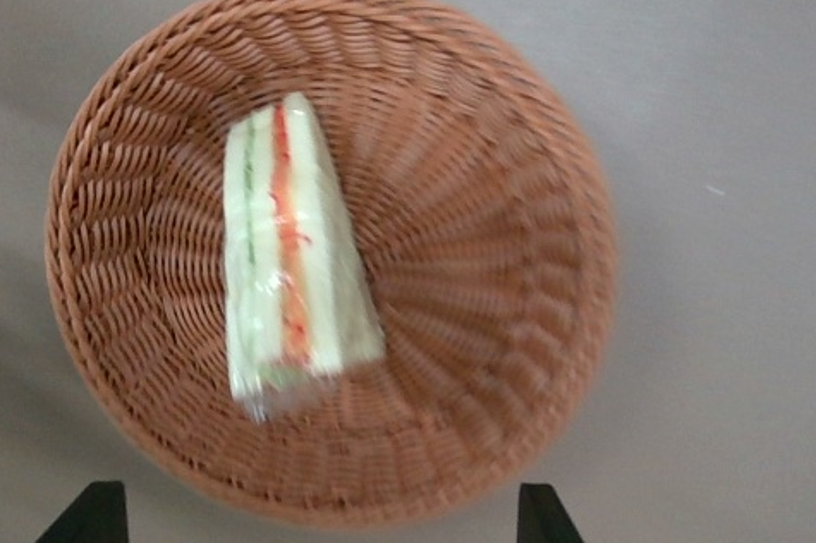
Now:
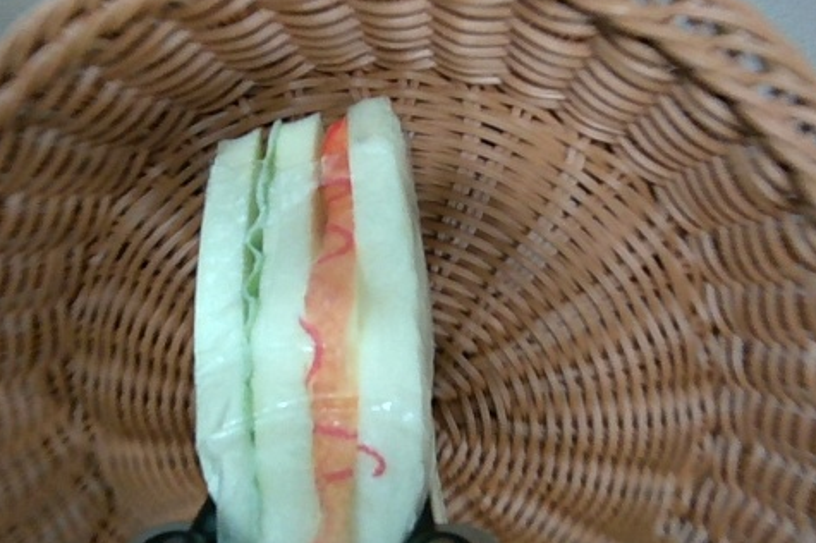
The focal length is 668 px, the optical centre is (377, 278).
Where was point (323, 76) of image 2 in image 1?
[282, 69]
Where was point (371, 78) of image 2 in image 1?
[308, 68]
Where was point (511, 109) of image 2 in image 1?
[386, 80]
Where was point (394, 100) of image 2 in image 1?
[321, 81]
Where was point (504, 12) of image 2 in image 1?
[366, 31]
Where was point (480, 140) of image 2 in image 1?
[371, 98]
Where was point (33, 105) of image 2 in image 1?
[130, 95]
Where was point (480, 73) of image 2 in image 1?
[367, 61]
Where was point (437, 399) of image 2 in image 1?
[363, 253]
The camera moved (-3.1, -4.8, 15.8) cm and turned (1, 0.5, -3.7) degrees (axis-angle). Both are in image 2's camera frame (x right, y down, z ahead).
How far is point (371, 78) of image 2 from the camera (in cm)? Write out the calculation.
Same point in image 1: (308, 68)
Lens distortion: small
Corrected for the turn = (308, 68) rotated by (-1, -0.5, 3.7) degrees = (316, 76)
Parallax in x = 316 − 371 = -55 px
Pixels from centre = 316 − 377 = -61 px
Depth = (focal length × move right − pixels from centre × move ahead) / parallax = (668 × (-3.1) − (-61) × 15.8) / (-55) = (-2070.8 − (-963.8)) / (-55) = -1107 / (-55) = 20.1 cm
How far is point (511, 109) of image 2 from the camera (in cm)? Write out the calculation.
Same point in image 1: (386, 80)
Lens distortion: small
Corrected for the turn = (386, 80) rotated by (-1, -0.5, 3.7) degrees = (392, 93)
Parallax in x = 392 − 511 = -119 px
Pixels from centre = 392 − 377 = 15 px
Depth = (focal length × move right − pixels from centre × move ahead) / parallax = (668 × (-3.1) − 15 × 15.8) / (-119) = (-2070.8 − 237) / (-119) = -2307.8 / (-119) = 19.4 cm
